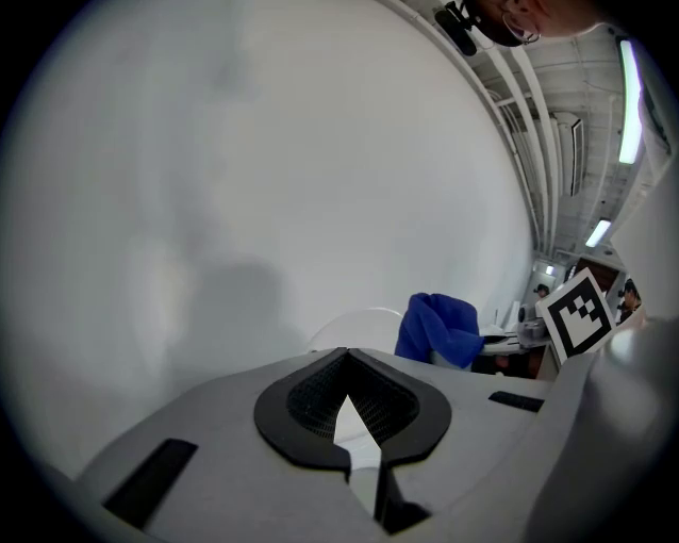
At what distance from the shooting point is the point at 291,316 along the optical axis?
583mm

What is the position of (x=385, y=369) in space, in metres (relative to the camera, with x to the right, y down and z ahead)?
(0.025, 0.053, 0.076)

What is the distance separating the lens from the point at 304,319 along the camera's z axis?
0.608m

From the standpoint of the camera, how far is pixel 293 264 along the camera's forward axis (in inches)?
20.88

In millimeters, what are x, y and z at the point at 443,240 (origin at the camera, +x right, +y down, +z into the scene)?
(560, -170, 770)

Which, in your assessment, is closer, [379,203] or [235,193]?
[235,193]

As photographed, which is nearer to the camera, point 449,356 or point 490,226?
point 449,356

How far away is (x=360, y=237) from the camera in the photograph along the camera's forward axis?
59.4cm

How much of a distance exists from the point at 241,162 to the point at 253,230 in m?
0.208

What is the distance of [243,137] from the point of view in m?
0.346

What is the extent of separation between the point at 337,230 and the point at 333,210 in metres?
0.072

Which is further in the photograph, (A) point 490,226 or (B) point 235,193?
(A) point 490,226

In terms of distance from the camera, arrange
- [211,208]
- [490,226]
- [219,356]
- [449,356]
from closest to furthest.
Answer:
[449,356], [211,208], [219,356], [490,226]

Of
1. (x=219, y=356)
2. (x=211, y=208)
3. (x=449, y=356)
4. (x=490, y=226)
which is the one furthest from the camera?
(x=490, y=226)

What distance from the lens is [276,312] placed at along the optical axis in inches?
21.90

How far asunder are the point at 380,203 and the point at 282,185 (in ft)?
1.178

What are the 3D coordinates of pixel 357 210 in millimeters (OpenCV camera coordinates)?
(63, -221, 555)

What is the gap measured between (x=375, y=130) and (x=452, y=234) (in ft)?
2.238

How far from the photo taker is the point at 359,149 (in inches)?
18.94

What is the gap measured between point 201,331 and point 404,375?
2.248ft

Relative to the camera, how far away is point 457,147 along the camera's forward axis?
635 millimetres

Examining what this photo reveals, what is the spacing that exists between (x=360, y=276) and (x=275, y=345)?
0.443 m

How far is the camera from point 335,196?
0.512 metres
